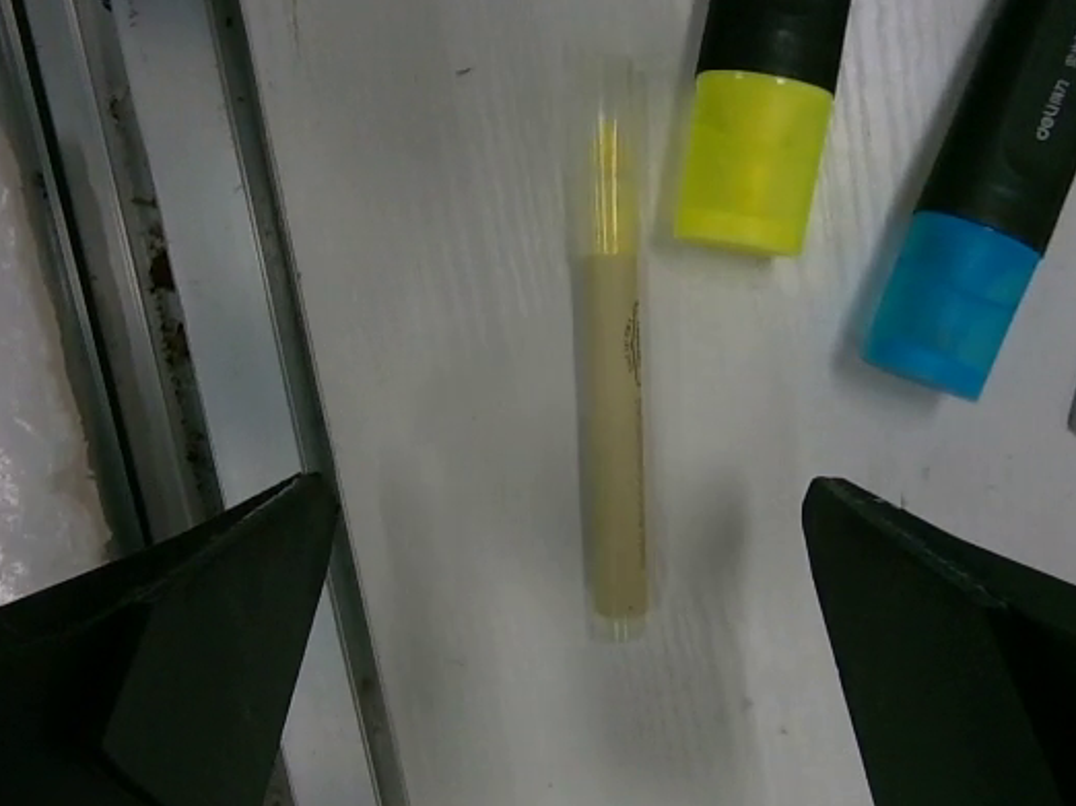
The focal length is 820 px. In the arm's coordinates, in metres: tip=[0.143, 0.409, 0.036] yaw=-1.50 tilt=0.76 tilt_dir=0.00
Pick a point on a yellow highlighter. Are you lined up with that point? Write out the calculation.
Yellow highlighter: at (780, 7)
Spot straight below the gripper: (558, 465)
Offset right in the picture ≈ 0.042 m
Offset up in the picture ≈ 0.089 m
Picture right, in the arm's axes = (cos(yaw), sin(yaw)) = (cos(-1.50), sin(-1.50)) = (0.071, -0.997)
Picture up, in the arm's axes = (-sin(yaw), cos(yaw)) = (0.997, 0.071)
Move = offset right · picture right + offset up · picture up = 0.042 · (0.071, -0.997) + 0.089 · (0.997, 0.071) = (0.092, -0.036) m
Target = tip + move = (0.143, 0.409) + (0.092, -0.036) = (0.235, 0.373) m
Length of the move = √(0.092² + (-0.036)²) = 0.099 m
Lined up (within 0.02 m)? 0.099 ≥ 0.02, so no
